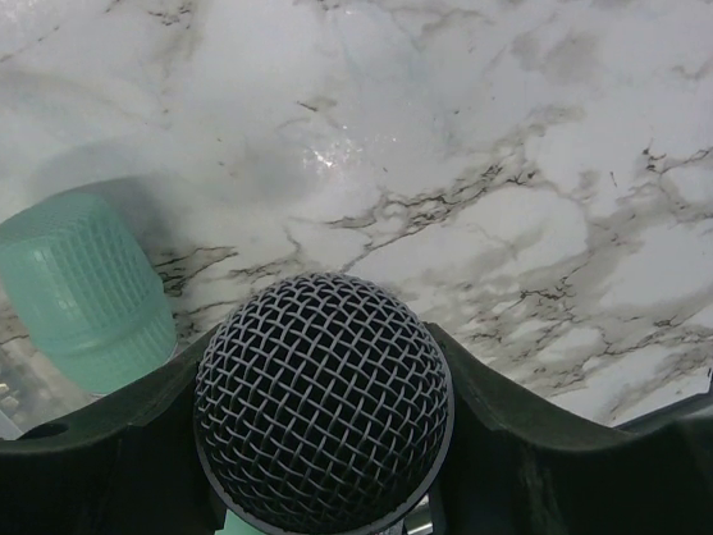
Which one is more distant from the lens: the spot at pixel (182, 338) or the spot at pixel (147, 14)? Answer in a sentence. Of the pair the spot at pixel (182, 338) and the spot at pixel (147, 14), the one farther out is the spot at pixel (182, 338).
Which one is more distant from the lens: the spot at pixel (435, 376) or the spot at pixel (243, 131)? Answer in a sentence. Of the pair the spot at pixel (435, 376) and the spot at pixel (243, 131), the one farther out is the spot at pixel (243, 131).
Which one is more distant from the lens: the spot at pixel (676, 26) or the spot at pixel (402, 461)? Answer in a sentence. Of the pair the spot at pixel (676, 26) and the spot at pixel (402, 461), the one farther out is the spot at pixel (676, 26).
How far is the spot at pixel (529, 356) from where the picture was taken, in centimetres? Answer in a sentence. The spot at pixel (529, 356) sits 29.1 cm from the camera.
